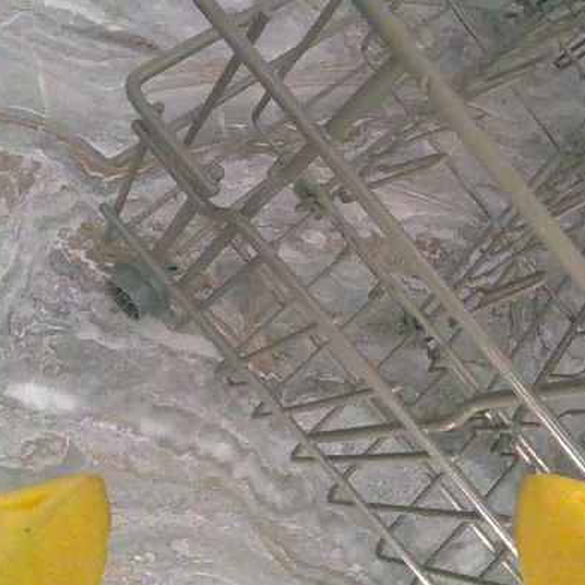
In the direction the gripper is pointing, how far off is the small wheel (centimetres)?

About 19.0 cm.

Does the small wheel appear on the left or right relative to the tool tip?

Left.

